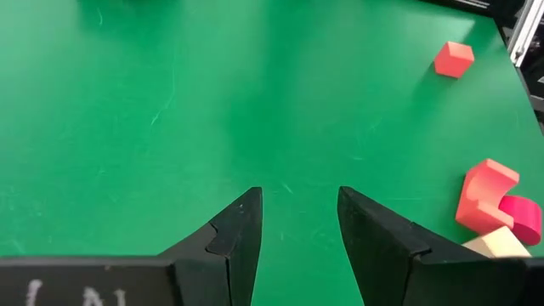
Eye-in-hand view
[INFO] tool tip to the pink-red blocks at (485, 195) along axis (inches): 4.9
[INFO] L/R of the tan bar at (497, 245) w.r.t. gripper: right
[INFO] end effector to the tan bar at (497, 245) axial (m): 0.076
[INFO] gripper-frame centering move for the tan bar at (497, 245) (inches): right 6.3, down 3.1
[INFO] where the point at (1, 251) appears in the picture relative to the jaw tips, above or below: below
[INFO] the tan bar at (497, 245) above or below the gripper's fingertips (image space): below
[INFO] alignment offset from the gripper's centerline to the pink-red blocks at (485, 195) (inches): right 7.1, down 2.5
